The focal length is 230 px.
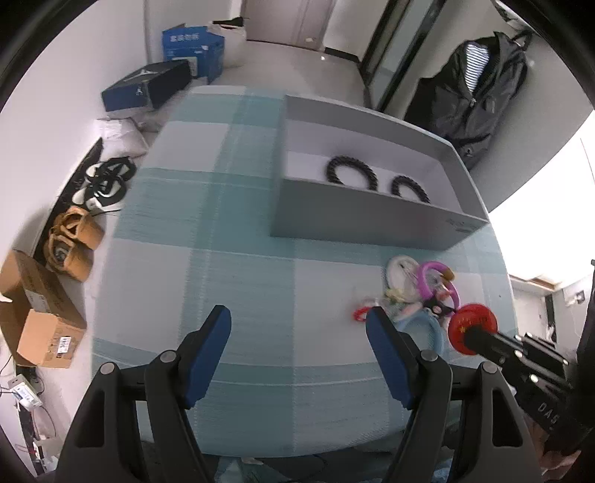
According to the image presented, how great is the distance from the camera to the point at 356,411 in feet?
0.419

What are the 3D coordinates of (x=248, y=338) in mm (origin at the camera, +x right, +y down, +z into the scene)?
(-31, 54, 136)

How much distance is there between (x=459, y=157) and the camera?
0.179 metres

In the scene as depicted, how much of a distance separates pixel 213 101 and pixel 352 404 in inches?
13.19

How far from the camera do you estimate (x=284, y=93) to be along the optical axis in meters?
0.258

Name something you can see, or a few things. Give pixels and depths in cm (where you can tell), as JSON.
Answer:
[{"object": "white ring", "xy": [399, 269]}, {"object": "flat round red badge", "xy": [472, 323], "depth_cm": 12.9}, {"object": "small red clip", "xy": [360, 314]}, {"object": "open grey cardboard box", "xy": [372, 223], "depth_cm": 15.3}, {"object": "purple plastic bangle", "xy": [438, 282]}, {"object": "pale blue bangle", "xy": [427, 331]}]

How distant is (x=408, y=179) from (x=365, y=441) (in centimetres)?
25.0

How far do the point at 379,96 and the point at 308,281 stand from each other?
49.44 inches

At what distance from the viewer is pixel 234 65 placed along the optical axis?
1091 mm

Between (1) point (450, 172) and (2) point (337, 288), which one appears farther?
(1) point (450, 172)

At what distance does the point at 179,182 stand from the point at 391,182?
0.203m

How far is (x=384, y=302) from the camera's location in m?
0.166

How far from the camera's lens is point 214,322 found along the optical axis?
9.3cm

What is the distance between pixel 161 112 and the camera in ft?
2.089

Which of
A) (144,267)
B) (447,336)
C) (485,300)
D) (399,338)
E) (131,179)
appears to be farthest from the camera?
(131,179)

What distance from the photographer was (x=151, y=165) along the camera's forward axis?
0.168 m

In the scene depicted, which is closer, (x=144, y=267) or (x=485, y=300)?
(x=144, y=267)

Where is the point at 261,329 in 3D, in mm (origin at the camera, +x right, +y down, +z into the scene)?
(-23, 49, 140)
